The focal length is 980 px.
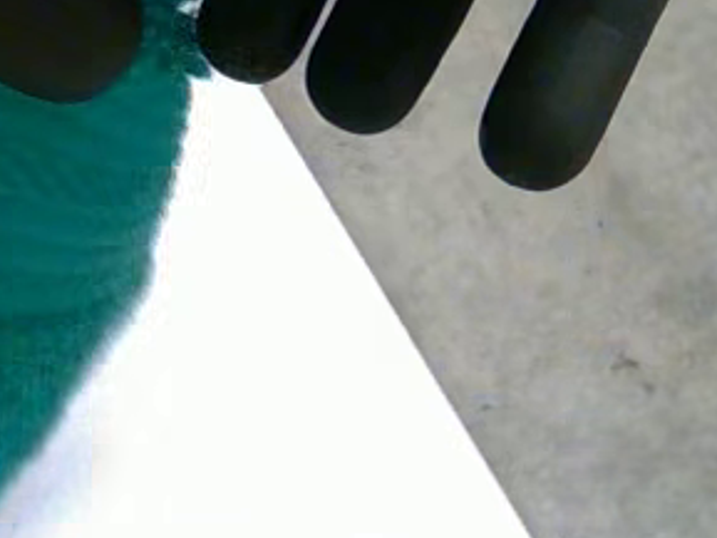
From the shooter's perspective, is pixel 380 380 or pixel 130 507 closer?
pixel 130 507

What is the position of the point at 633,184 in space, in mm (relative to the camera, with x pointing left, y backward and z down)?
(-158, -586, -50)

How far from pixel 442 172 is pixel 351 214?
0.068m

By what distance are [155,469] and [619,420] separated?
1.116 ft

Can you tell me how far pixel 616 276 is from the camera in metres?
0.600

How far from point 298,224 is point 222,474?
0.220 m

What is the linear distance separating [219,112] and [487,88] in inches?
6.46

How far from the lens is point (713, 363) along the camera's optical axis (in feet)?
1.941

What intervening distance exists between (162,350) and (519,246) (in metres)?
0.281

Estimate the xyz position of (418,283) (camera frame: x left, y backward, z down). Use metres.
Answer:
(-0.037, -0.641, 0.008)

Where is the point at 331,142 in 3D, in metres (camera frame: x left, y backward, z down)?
(0.018, -0.642, -0.084)

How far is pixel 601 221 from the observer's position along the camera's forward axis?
59.6cm

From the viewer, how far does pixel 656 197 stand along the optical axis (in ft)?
1.914

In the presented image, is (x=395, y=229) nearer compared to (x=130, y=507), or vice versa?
(x=130, y=507)

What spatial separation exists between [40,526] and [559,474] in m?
0.398

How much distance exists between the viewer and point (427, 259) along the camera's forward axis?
0.635m

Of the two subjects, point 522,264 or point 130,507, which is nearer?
point 130,507

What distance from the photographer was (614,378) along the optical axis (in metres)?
0.611

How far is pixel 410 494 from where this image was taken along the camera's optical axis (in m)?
0.533

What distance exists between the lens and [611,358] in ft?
2.000

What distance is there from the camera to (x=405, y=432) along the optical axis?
1.855 ft
